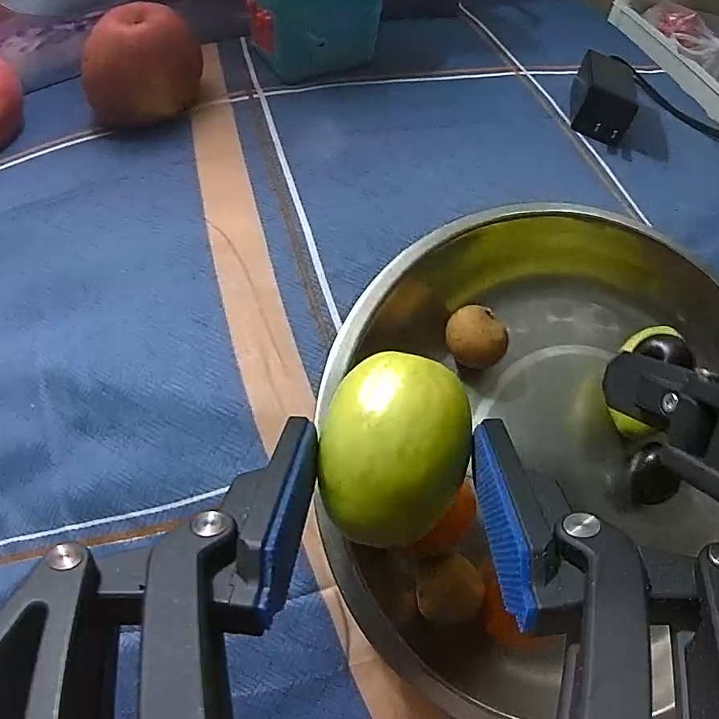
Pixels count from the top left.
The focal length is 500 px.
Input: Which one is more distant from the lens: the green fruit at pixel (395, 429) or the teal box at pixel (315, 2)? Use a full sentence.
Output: Comparing the green fruit at pixel (395, 429) with the teal box at pixel (315, 2), the object at greater depth is the teal box.
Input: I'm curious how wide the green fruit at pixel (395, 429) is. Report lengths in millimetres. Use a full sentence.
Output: For the green fruit at pixel (395, 429), the width is 37mm.
